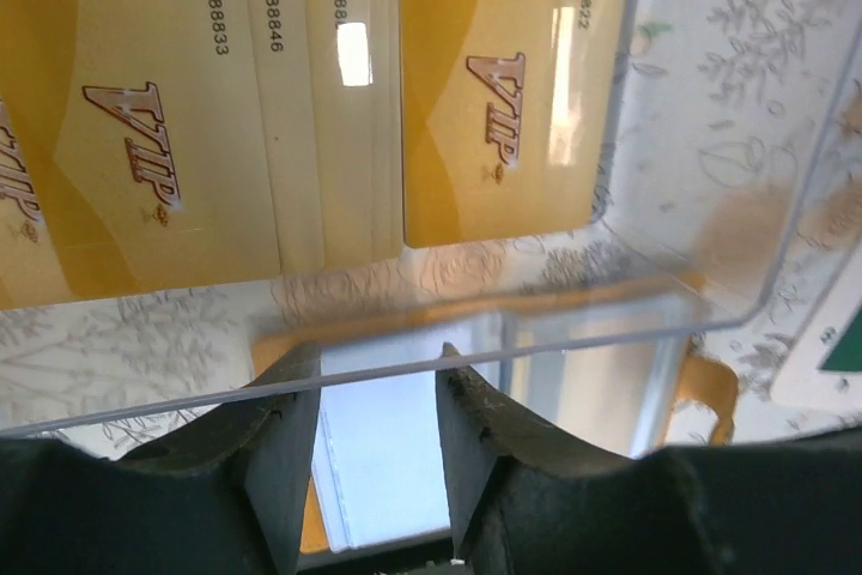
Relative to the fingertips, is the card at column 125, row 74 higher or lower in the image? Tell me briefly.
In the image, the card at column 125, row 74 appears higher than the fingertips.
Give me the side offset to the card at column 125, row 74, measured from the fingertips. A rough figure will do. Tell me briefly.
2 inches to the left, roughly.
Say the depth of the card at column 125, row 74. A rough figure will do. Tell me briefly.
Maybe 5 inches.
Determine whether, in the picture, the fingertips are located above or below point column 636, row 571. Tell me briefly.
The fingertips appear above point column 636, row 571 in the picture.
